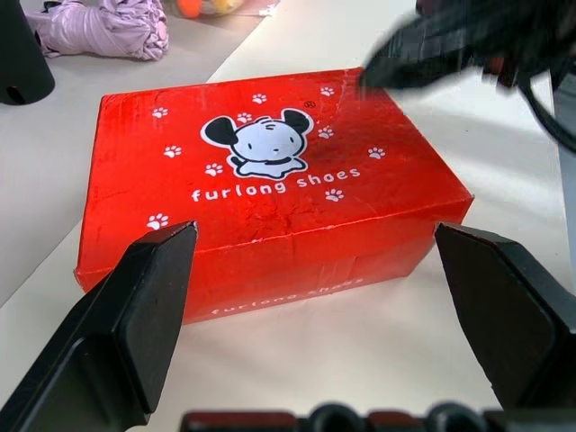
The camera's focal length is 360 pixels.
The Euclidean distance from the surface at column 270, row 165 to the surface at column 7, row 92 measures 31.1 centimetres.
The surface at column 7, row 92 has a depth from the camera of 34.4 centimetres.
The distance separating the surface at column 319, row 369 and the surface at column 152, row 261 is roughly 17.7 centimetres.
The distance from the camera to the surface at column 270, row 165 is 21.1 centimetres.
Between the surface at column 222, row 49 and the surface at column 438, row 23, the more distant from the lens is the surface at column 222, row 49.
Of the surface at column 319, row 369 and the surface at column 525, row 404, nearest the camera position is the surface at column 525, row 404.
